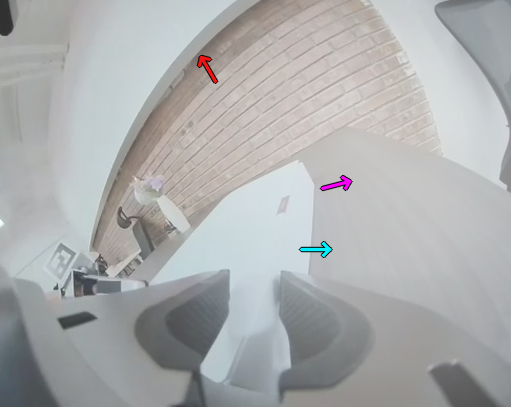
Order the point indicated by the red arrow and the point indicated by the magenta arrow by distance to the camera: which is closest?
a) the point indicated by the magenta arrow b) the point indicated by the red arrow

a)

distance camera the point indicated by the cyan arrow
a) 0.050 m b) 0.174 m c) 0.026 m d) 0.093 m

b)

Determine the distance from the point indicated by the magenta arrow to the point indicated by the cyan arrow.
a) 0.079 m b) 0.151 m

b)

